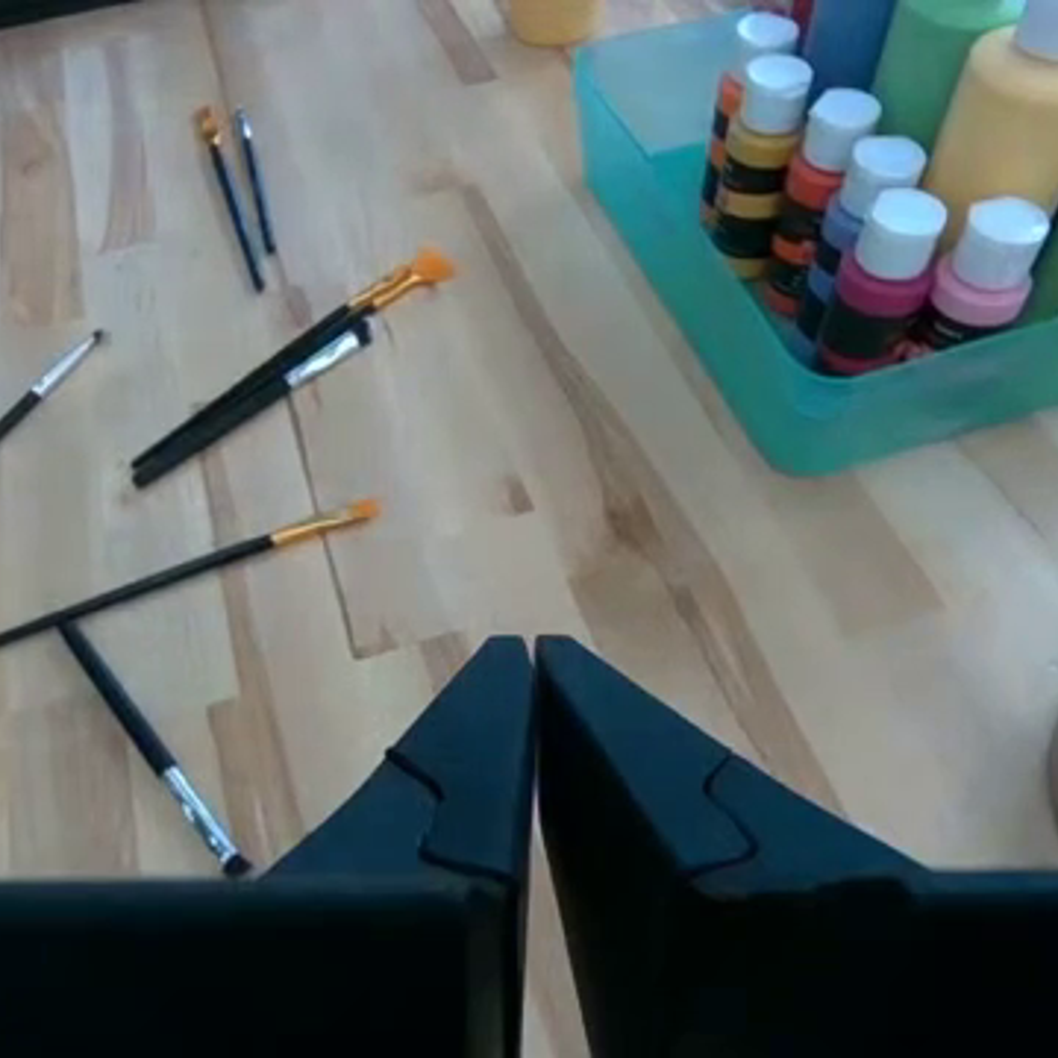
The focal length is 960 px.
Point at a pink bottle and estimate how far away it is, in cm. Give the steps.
Location: (983, 274)
Edge pixels: (960, 341), (1013, 197)
Apparent size = √((1013 − 960)² + (341 − 197)²) = 153 px
Real size ≈ 5.1 cm
Distance = focal length × real size / apparent size = 960 × 5.1 / 153 = 32.0 cm
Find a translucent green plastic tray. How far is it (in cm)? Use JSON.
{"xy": [827, 424], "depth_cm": 36.2}
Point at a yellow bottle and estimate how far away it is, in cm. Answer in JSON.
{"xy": [1041, 77], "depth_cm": 31.6}
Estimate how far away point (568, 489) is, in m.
0.398
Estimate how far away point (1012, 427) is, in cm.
40.4
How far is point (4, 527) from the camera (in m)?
0.405
